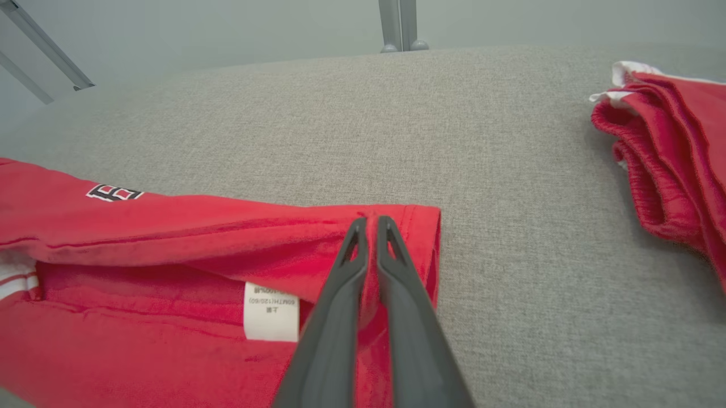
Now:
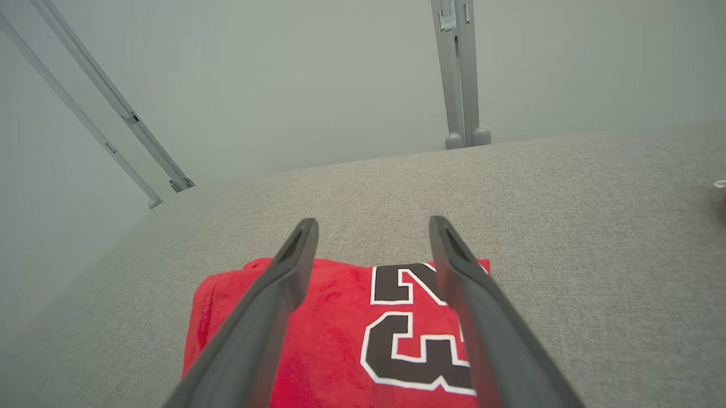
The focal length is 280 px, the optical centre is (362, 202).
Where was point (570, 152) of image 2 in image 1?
[470, 61]
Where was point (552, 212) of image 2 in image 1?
[419, 122]
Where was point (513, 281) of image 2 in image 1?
[347, 193]
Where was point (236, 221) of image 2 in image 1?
[100, 124]
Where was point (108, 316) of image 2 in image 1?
out of view
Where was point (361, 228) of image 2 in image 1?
[222, 134]
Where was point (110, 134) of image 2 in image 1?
out of view
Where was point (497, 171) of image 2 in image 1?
[386, 78]
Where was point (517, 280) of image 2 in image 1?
[352, 191]
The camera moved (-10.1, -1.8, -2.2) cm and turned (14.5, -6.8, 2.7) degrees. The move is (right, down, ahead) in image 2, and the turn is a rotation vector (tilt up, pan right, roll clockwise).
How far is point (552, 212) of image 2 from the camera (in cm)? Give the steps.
Match in image 1: (419, 122)
Lens distortion: small
Without the rotation = (419, 122) rotated by (-14.5, 6.8, -2.7) degrees = (450, 190)
Parallax in x = 450 - 552 = -102 px
Pixels from centre = 450 - 362 = 88 px
Depth = (focal length * move right - pixels from centre * move ahead) / parallax = (280 * (-10.1) - 88 * (-2.2)) / (-102) = (-2828 - (-193.6)) / (-102) = -2634.4 / (-102) = 25.8 cm
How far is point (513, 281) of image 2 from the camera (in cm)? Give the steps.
Match in image 1: (347, 193)
Lens distortion: small
Without the rotation = (347, 193) rotated by (-14.5, 6.8, -2.7) degrees = (382, 265)
Parallax in x = 382 - 513 = -131 px
Pixels from centre = 382 - 362 = 20 px
Depth = (focal length * move right - pixels from centre * move ahead) / parallax = (280 * (-10.1) - 20 * (-2.2)) / (-131) = (-2828 - (-44)) / (-131) = -2784 / (-131) = 21.3 cm
